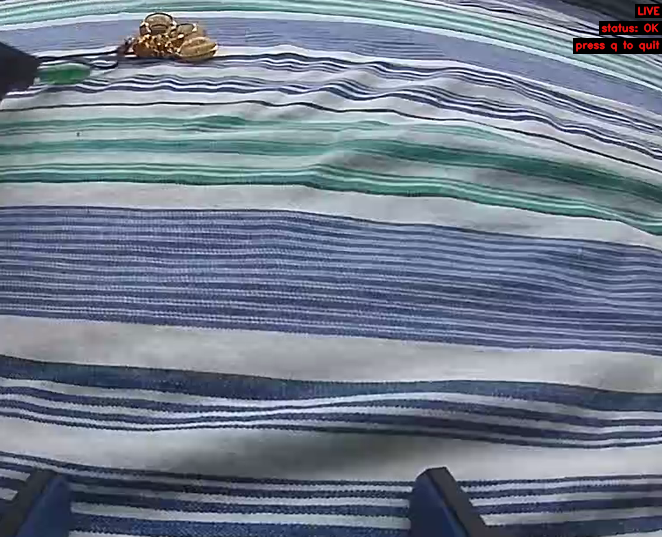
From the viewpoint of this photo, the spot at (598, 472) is one hundred twenty-five millimetres away.
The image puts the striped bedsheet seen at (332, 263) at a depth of one hundred sixty-five millimetres.
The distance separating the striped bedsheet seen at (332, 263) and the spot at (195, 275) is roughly forty-two millimetres.
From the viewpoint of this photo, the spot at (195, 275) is one hundred fifty-five millimetres away.
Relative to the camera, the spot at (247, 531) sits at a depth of one hundred five millimetres.
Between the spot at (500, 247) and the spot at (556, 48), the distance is two hundred fifty-nine millimetres.
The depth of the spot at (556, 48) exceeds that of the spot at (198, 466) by two hundred forty-one millimetres.
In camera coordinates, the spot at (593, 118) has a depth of two hundred seventy-six millimetres.
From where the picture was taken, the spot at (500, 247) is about one hundred eighty-two millimetres away.
